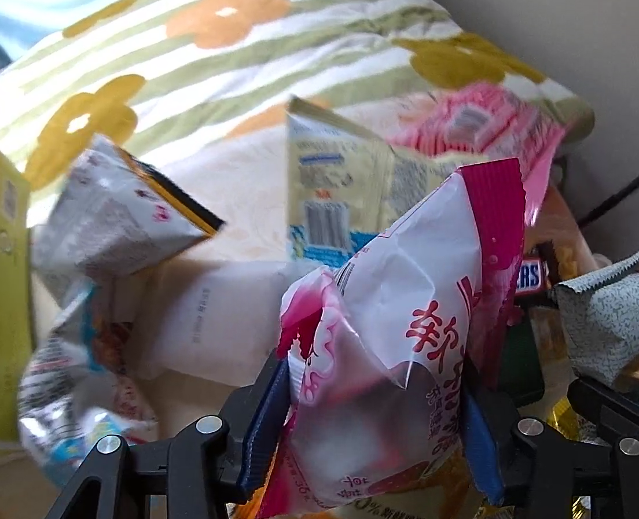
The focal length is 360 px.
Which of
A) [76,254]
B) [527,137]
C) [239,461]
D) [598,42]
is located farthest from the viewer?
[598,42]

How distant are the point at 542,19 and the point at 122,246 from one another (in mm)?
867

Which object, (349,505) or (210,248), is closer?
(349,505)

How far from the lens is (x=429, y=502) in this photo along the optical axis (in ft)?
0.411

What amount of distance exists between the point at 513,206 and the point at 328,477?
3.69 inches

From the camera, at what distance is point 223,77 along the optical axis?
57.2cm

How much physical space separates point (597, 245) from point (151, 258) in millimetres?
834

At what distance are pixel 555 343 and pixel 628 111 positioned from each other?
609 millimetres

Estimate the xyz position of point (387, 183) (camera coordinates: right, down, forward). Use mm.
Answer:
(30, -34, 153)

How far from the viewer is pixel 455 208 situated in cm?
9.3

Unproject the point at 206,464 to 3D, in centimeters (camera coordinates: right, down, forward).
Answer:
(-2.6, 4.3, 6.4)

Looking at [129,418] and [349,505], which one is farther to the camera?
[129,418]

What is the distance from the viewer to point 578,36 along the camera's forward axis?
47.0cm

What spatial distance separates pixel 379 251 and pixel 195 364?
12.4 centimetres

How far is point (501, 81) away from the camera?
17.81 inches

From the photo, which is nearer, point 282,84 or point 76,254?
point 76,254

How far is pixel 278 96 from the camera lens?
1.676ft

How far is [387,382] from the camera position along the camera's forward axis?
3.05 inches

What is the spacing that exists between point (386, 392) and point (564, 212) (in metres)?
0.212

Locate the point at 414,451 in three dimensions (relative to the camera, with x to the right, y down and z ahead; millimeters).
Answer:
(24, 52, 84)

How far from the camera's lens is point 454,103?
20.3cm

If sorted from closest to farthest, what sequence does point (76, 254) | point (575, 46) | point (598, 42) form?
point (76, 254) → point (598, 42) → point (575, 46)

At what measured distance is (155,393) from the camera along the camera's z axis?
189 mm
